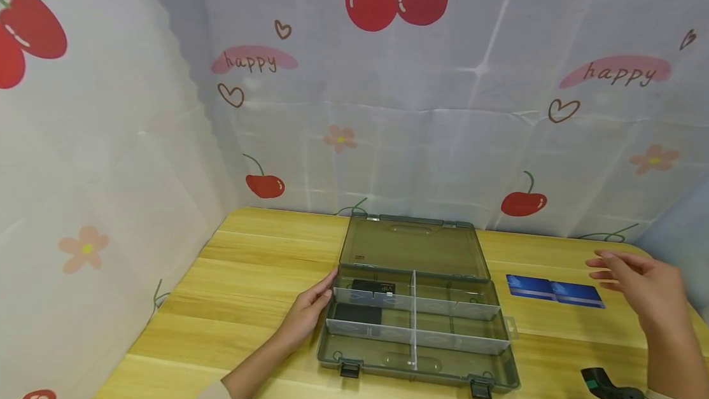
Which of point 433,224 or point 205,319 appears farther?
point 433,224

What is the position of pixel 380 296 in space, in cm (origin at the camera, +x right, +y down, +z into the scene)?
(4.7, 19.9, 56.2)

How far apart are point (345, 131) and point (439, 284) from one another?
0.387 metres

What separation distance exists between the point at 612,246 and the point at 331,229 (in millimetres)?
645

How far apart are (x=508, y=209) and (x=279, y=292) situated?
0.551 metres

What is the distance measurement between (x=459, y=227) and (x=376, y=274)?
0.265 meters

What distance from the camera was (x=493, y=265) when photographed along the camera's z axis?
0.649 m

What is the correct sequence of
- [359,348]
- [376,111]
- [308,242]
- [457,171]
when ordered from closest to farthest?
[359,348], [376,111], [457,171], [308,242]

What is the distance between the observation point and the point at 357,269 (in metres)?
0.625

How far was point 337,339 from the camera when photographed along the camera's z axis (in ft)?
1.701

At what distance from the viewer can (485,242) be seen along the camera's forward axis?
0.741 meters

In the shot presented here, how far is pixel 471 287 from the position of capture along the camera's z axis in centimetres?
59.6

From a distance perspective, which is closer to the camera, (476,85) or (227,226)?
(476,85)

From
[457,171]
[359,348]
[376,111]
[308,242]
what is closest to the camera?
[359,348]

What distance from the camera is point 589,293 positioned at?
23.43 inches

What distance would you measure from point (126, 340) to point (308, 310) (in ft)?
1.023

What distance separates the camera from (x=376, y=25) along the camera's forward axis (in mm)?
466

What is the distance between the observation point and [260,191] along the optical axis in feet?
2.493

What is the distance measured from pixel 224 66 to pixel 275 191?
32.6cm

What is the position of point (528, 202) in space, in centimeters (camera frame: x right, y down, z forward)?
(39.1, 0.9, 68.2)

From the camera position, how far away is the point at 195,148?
1.971ft

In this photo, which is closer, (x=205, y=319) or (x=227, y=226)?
(x=205, y=319)

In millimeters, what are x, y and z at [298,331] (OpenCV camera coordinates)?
(-88, 232, 481)
